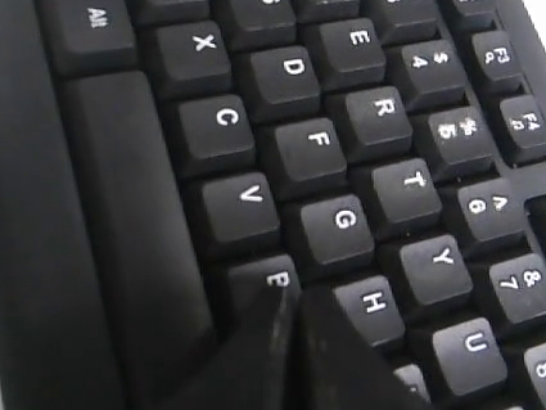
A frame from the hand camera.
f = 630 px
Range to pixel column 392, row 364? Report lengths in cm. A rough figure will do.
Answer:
Roughly 13 cm.
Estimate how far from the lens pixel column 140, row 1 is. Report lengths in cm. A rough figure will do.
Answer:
Roughly 14 cm.
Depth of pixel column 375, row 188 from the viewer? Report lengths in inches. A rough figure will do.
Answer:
Roughly 6 in.
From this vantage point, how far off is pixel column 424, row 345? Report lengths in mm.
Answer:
Roughly 135 mm.
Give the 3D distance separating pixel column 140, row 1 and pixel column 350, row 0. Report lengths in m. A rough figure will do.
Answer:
Roughly 0.05 m.
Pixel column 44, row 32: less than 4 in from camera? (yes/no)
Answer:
No.
